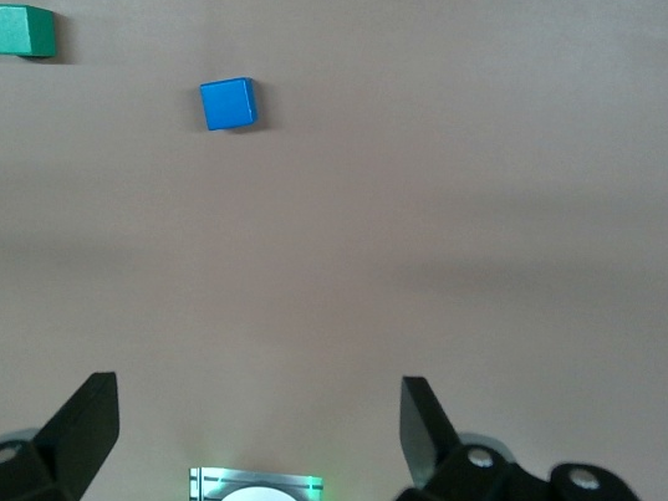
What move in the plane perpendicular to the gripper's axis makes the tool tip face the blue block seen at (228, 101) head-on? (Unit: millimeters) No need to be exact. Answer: Needs 59 millimeters to the left and 136 millimeters up to point at the blue block seen at (228, 101).
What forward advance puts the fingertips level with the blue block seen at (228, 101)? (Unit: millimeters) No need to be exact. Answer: About 368 millimeters, forward only.
